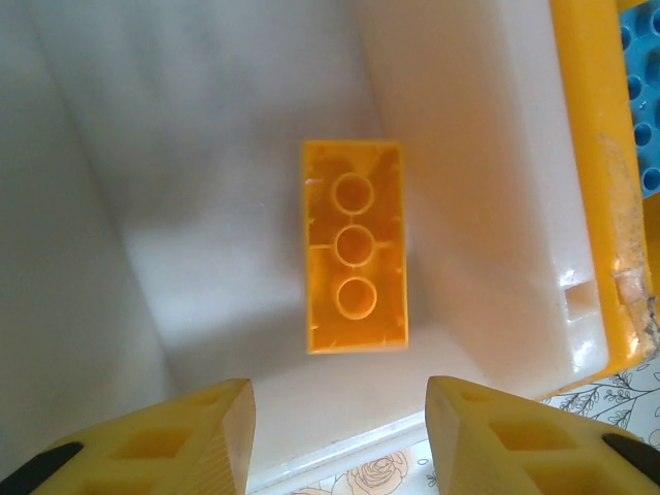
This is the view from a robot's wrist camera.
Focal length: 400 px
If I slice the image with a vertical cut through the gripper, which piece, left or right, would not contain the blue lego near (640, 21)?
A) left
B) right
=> A
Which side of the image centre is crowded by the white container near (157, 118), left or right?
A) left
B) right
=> A
